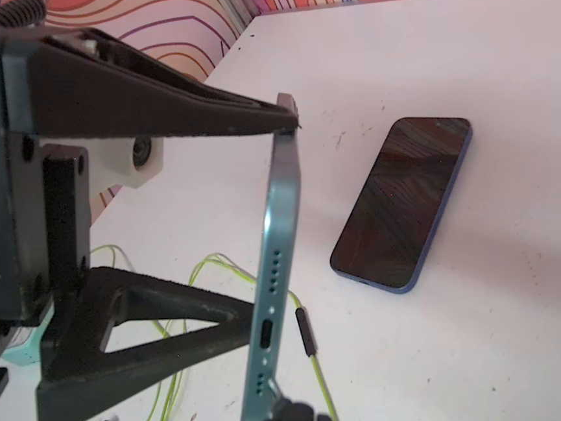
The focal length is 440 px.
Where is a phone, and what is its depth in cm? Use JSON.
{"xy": [394, 218], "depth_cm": 33.9}
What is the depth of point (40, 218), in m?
0.13
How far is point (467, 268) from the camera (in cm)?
29.3
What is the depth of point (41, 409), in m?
0.14
